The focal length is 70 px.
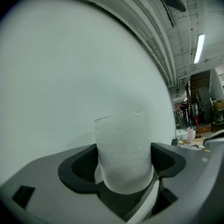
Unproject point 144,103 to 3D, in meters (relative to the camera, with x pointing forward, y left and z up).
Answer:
(0.304, -0.163, 0.046)

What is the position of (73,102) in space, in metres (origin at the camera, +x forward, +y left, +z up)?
(0.124, 0.077, 0.018)

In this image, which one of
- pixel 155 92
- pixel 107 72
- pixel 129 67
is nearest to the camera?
pixel 107 72

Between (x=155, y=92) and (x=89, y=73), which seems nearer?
(x=89, y=73)

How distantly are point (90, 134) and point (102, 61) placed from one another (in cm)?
21.4

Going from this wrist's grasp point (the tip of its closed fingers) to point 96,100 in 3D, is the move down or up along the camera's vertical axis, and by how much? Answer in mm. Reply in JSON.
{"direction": "up", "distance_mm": 80}

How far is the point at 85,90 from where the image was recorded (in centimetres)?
14.2

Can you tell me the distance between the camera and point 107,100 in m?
0.173

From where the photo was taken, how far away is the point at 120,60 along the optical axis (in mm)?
247

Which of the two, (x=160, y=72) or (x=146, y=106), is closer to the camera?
(x=146, y=106)

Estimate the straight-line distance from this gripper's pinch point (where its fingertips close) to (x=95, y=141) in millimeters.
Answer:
69

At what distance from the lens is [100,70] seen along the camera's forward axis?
0.175m

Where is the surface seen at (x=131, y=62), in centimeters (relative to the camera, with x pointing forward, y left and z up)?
(31.0, -9.8, 28.0)

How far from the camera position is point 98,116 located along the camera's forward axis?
15.1 cm

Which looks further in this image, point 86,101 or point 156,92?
point 156,92

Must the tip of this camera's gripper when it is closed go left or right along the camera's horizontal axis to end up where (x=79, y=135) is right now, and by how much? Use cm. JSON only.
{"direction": "left", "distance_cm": 8.8}

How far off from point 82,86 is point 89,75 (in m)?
0.040

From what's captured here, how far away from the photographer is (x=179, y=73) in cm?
167.7

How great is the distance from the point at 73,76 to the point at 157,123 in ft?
1.609

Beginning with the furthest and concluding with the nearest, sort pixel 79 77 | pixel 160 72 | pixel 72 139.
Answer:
pixel 160 72
pixel 79 77
pixel 72 139

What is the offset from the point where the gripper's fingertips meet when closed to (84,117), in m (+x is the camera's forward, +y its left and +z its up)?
(0.024, 0.082, 0.041)

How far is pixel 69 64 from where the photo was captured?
0.410 ft

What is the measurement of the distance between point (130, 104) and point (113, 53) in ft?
0.776

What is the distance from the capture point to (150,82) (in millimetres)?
460

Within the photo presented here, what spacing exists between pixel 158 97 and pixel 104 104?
0.611 meters

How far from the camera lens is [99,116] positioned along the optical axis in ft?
0.496
